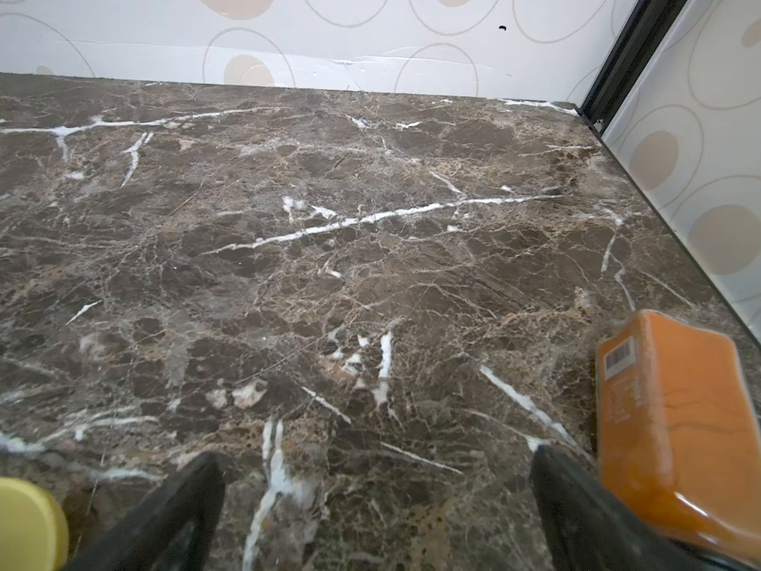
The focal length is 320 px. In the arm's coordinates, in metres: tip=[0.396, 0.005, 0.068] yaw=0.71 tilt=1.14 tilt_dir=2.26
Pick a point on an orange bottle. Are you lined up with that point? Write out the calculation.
Orange bottle: at (682, 453)
Going straight down, the gripper lands at: (367, 493)
Offset right in the picture ≈ 0.116 m
Offset up in the picture ≈ 0.007 m
Picture right, in the arm's axes = (cos(yaw), sin(yaw)) = (cos(0.71), sin(0.71)) = (0.758, 0.652)
Picture up, in the arm's axes = (-sin(yaw), cos(yaw)) = (-0.652, 0.758)
Move = offset right * picture right + offset up * picture up = 0.116 * (0.758, 0.652) + 0.007 * (-0.652, 0.758) = (0.083, 0.081) m
New position = tip + move = (0.396, 0.005) + (0.083, 0.081) = (0.479, 0.086) m
Length of the move = sqrt(0.083^2 + 0.081^2) = 0.116 m
Lined up (within 0.02 m)? 0.116 >= 0.02, so no
